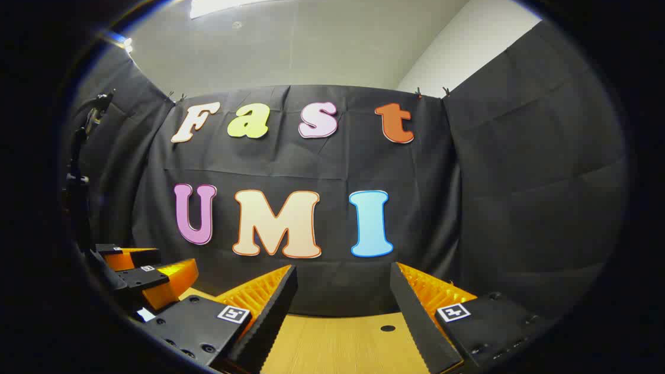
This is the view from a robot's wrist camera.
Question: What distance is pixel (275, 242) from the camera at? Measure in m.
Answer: Approximately 0.697 meters.

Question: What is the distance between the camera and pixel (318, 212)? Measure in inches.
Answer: Maybe 29.5 inches.

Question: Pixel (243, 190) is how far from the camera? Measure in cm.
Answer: Maybe 74.3 centimeters.

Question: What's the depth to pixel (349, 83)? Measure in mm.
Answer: Roughly 2073 millimeters.

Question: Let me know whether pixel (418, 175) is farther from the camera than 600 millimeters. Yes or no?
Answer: yes

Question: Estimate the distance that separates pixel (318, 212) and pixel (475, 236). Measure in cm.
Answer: That's roughly 70.0 centimeters.

